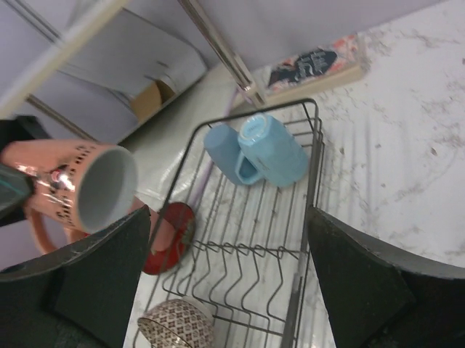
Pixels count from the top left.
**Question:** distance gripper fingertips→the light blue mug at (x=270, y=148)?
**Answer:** 28 cm

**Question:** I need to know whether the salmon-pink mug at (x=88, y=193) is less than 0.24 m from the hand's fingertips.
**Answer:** Yes

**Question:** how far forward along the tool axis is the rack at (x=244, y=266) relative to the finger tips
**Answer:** 11 cm

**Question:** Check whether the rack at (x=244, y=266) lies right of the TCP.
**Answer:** Yes

